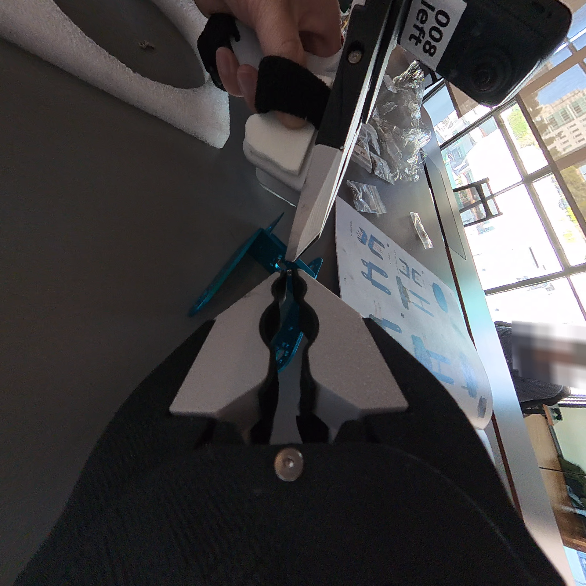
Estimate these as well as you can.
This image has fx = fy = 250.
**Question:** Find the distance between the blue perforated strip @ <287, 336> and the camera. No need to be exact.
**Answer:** About 5 inches.

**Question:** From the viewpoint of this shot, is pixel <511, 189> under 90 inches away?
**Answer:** No.

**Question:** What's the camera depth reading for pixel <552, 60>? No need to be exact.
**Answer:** About 115 inches.

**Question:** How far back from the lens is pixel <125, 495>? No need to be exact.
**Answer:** About 2 inches.

